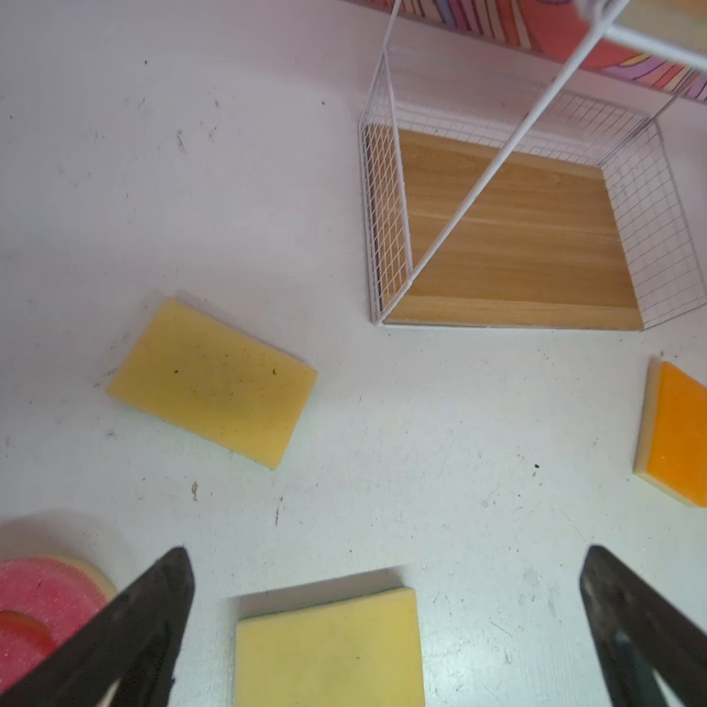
fingertip proximity the yellow-side-up rectangular sponge at [199, 374] or the yellow sponge at [678, 416]: The yellow-side-up rectangular sponge
